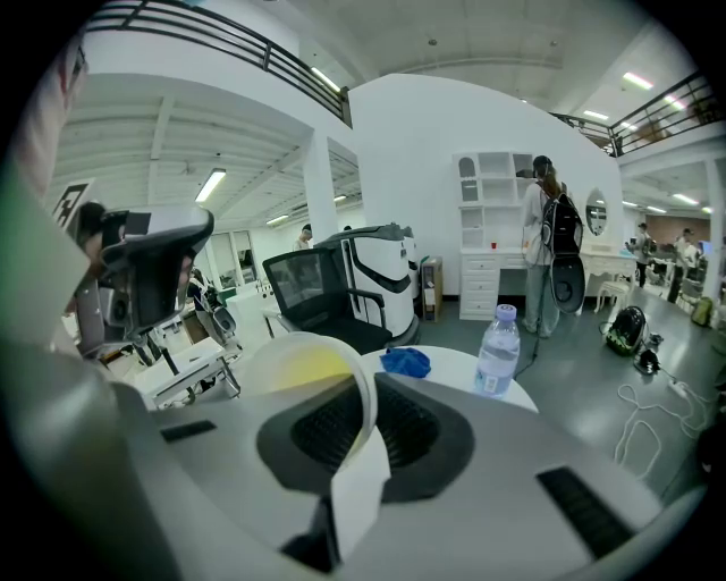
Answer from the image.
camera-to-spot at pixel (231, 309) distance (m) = 3.0
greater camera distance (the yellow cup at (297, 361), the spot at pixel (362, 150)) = spot at pixel (362, 150)
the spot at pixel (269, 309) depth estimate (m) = 1.5
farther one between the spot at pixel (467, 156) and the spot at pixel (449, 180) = spot at pixel (449, 180)
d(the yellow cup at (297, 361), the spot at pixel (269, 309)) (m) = 1.7
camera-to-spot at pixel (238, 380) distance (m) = 1.5
